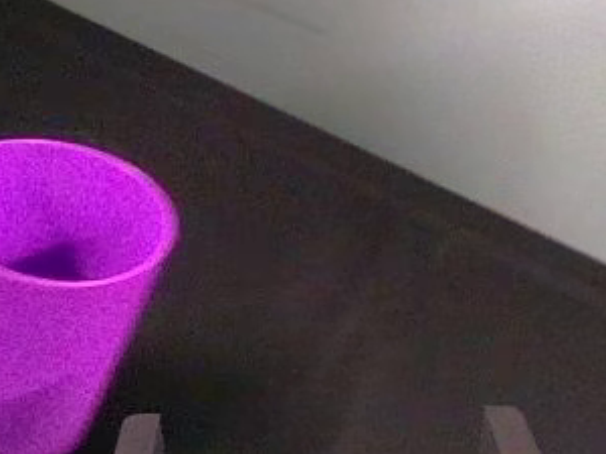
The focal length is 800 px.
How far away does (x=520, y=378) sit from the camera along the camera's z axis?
351 mm

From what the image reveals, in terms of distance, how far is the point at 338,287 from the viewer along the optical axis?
14.17 inches

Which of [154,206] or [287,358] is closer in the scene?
[154,206]

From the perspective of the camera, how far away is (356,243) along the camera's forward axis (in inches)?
15.43

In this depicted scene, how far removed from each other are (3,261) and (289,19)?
0.579 m

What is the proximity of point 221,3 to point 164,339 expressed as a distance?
1.824ft

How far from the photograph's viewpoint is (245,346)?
313 mm

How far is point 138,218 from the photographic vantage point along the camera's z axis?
0.756ft

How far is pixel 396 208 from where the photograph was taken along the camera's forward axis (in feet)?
1.413

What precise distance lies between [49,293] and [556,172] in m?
0.649

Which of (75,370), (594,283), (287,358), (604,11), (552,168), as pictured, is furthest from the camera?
(552,168)

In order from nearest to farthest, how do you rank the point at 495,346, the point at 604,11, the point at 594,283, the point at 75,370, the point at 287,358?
the point at 75,370 < the point at 287,358 < the point at 495,346 < the point at 594,283 < the point at 604,11

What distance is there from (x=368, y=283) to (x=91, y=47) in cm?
23.0

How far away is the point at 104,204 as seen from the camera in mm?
237

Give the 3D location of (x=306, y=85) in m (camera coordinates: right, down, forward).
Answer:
(0.003, -0.144, 0.798)

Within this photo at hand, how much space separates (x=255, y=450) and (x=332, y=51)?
0.557m

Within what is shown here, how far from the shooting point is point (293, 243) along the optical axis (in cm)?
37.5

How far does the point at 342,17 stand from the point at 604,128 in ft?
0.856

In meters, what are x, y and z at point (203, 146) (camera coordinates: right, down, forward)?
(-0.053, -0.043, 0.418)

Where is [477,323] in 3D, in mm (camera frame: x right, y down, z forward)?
(79, 43, 373)

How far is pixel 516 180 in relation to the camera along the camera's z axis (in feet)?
2.532

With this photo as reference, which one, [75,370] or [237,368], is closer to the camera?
[75,370]

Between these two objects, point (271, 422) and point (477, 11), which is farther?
point (477, 11)
